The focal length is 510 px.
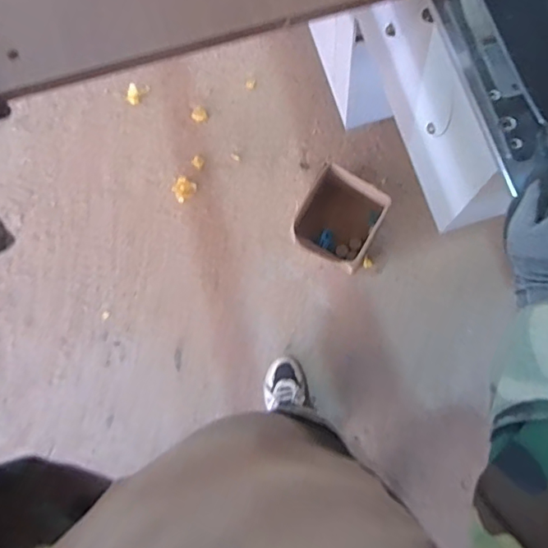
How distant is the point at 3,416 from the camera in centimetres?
141.1

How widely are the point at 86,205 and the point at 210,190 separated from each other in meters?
0.329

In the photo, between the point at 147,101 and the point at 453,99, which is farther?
the point at 147,101

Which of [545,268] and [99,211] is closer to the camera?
[545,268]

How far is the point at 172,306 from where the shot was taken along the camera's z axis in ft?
4.560

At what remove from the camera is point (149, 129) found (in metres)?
1.444

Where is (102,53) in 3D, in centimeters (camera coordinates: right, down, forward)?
(-14.8, -19.4, 45.1)

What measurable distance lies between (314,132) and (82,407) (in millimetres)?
925

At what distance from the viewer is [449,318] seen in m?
1.271

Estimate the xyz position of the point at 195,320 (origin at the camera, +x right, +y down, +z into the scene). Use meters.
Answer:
(-0.195, 0.113, 1.381)

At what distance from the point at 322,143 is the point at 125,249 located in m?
0.600

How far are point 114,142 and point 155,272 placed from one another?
15.10 inches

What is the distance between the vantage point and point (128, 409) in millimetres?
1379

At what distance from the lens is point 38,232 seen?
145.2cm

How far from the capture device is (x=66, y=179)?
1452mm

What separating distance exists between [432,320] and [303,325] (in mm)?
333

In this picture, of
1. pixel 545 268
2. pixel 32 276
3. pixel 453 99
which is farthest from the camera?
pixel 32 276

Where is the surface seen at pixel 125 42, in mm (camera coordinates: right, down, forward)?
(-129, -205, 450)

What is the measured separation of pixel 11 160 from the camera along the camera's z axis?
147.4 cm

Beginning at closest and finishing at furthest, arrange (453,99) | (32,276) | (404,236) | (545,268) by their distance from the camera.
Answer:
(545,268)
(453,99)
(404,236)
(32,276)

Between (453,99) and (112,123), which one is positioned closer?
(453,99)

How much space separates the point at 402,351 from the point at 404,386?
0.288 feet

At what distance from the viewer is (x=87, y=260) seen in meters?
1.421
